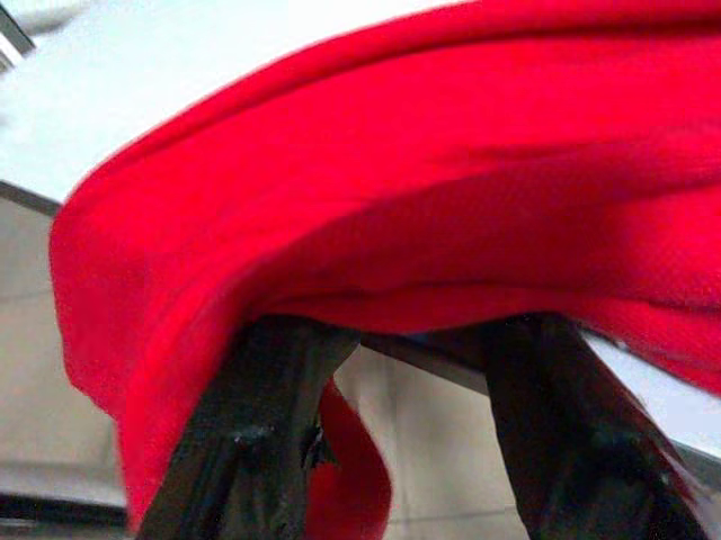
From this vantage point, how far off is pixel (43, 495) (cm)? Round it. Looks like 29 centimetres.
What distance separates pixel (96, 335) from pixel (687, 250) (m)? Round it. Just about 0.12 metres.
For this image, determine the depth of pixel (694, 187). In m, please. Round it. 0.07 metres.
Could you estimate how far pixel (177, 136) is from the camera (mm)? It's about 100 millimetres away.
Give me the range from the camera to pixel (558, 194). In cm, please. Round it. Pixel (558, 194) sits about 7 centimetres away.
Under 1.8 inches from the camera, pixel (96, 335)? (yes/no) no
